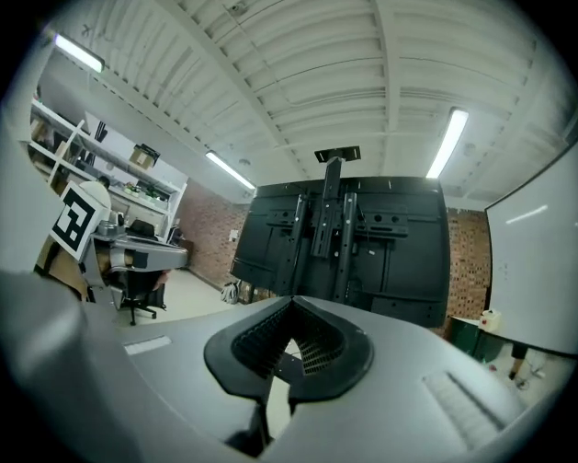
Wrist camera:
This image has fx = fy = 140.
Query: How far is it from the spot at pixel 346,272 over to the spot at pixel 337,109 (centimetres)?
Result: 180
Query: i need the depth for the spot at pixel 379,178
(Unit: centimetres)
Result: 63
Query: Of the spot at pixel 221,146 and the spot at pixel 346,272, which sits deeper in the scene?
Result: spot at pixel 221,146
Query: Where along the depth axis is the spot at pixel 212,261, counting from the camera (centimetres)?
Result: 367
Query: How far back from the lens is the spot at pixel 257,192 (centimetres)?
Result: 103
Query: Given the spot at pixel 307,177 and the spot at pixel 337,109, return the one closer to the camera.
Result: spot at pixel 337,109
